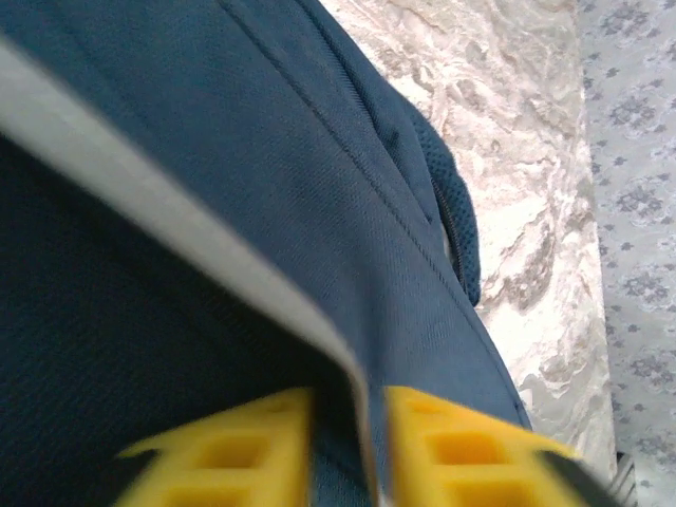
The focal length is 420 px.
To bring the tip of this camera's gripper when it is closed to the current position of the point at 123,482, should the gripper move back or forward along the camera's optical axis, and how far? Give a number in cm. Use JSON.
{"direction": "back", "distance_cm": 3.6}

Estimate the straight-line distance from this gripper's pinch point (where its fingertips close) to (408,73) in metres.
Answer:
0.258

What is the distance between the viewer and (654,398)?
0.579m

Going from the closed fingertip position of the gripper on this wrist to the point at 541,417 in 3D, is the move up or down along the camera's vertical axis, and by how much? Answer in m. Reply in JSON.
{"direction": "down", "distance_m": 0.132}

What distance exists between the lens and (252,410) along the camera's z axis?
78mm

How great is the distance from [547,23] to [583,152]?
0.521 ft

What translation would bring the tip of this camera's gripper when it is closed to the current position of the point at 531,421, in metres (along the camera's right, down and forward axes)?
(0.190, 0.130, 0.308)

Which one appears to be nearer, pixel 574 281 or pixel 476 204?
pixel 476 204

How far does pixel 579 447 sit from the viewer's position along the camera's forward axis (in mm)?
481

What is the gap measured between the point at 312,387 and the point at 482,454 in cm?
3.7

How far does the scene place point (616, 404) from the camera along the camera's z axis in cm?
61.6

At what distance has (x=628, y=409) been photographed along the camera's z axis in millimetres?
605

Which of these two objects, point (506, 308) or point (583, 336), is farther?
point (583, 336)

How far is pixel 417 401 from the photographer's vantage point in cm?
8.1

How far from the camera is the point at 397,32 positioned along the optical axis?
282 mm

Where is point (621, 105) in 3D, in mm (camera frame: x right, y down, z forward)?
(384, -199, 551)

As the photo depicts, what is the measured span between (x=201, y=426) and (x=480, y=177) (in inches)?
12.81

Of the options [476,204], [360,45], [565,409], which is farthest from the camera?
[565,409]

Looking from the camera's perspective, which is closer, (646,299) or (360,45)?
(360,45)

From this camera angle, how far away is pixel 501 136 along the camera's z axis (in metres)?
0.374

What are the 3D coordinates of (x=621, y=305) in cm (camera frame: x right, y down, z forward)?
(41.2, 7.5, 59.1)

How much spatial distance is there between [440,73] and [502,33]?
0.117 meters

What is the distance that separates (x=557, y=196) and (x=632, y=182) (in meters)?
0.194

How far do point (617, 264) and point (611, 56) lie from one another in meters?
0.284

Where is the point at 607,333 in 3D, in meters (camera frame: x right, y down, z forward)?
(0.405, 0.118, 0.611)

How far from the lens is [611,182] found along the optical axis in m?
0.576

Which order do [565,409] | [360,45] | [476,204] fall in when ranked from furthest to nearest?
[565,409] > [476,204] > [360,45]
